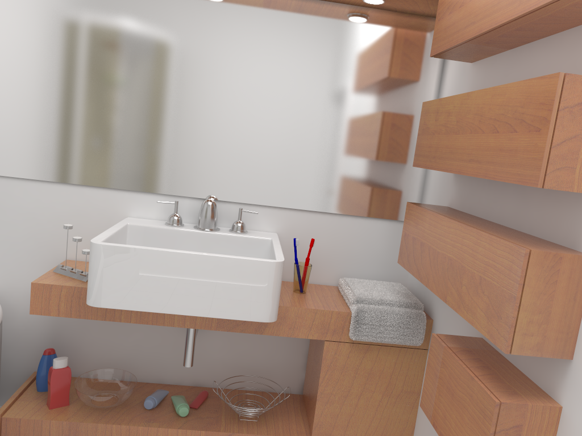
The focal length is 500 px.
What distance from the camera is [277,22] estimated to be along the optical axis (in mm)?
2103

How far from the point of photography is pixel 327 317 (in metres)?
1.95

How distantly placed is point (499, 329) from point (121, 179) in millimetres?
1613

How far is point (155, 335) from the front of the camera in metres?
2.28

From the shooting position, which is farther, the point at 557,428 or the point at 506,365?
the point at 506,365

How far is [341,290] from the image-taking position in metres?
2.19

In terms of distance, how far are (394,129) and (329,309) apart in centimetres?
84

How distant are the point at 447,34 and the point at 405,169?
2.16ft

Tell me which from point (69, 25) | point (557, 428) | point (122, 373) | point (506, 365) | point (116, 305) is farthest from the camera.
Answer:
point (122, 373)

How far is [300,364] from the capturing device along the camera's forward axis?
2.35 m

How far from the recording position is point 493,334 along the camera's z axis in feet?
3.95

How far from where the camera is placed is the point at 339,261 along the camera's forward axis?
229cm

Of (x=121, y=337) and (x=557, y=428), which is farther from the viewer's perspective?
(x=121, y=337)

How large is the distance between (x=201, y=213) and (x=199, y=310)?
0.52 meters

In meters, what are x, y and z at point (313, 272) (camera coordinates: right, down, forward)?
(0.10, 0.25, 2.29)

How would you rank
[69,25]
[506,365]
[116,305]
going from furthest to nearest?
[69,25]
[116,305]
[506,365]

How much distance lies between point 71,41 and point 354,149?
1254 mm

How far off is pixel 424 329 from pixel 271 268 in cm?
69

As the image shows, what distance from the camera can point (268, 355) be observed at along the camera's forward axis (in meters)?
2.33

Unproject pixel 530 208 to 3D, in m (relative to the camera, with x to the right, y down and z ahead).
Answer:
(0.66, -0.03, 1.40)

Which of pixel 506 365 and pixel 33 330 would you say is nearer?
pixel 506 365

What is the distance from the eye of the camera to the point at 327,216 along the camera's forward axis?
225 centimetres

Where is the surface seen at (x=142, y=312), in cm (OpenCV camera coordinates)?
(-56, 35, 189)
